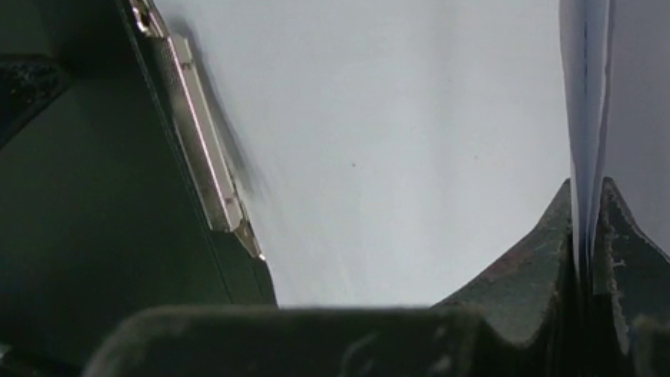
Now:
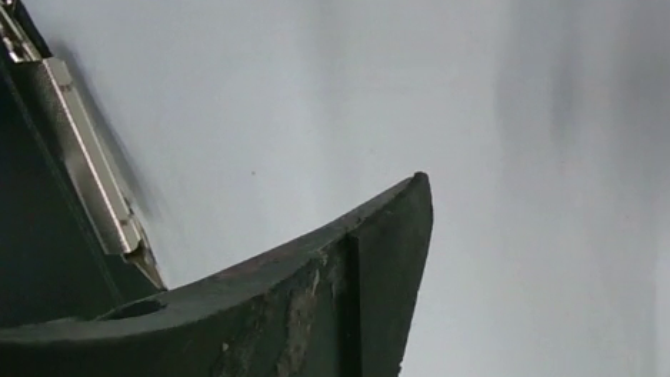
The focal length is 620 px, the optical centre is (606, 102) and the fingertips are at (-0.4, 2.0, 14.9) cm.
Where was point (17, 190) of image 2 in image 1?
[137, 153]
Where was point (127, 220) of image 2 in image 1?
[232, 199]
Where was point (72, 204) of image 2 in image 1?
[184, 179]
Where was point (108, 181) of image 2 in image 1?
[217, 159]
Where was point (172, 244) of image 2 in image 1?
[271, 226]
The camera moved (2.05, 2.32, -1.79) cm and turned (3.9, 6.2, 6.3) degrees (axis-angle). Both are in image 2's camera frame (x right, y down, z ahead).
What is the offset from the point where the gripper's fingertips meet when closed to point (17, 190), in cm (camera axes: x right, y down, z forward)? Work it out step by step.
In image 1: (137, 153)
Lens distortion: small
With the camera's turn undone = (137, 153) rotated by (-3.9, -6.2, -6.3) degrees = (27, 264)
Parallax in y = 264 - 190 = 74 px
Pixels from centre = 264 - 102 = 162 px
Depth = (focal length · move down - pixels from centre · move ahead) / parallax = (620 · 2.32 - 162 · (-1.79)) / 74 = (1438.4 - (-289.98)) / 74 = 1728.38 / 74 = 23.4 cm
Right of the camera ≈ -22.6 cm
Down from the camera ≈ 3.4 cm
From the fingertips = (right, down, depth) - fingertips = (-22.6, 3.4, 23.4) - (-0.4, 2.0, 14.9) = (-22.2, 1.4, 8.5) cm
Between the fingers? no
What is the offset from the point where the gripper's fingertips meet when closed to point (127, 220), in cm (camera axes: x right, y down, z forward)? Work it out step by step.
In image 1: (232, 199)
Lens distortion: small
With the camera's turn undone = (232, 199) rotated by (-3.9, -6.2, -6.3) degrees = (144, 300)
Parallax in y = 300 - 220 = 80 px
Pixels from centre = 300 - 102 = 198 px
Depth = (focal length · move down - pixels from centre · move ahead) / parallax = (620 · 2.32 - 198 · (-1.79)) / 80 = (1438.4 - (-354.42)) / 80 = 1792.82 / 80 = 22.4 cm
Right of the camera ≈ -17.6 cm
Down from the camera ≈ 4.3 cm
From the fingertips = (right, down, depth) - fingertips = (-17.6, 4.3, 22.4) - (-0.4, 2.0, 14.9) = (-17.2, 2.3, 7.5) cm
Between the fingers? no
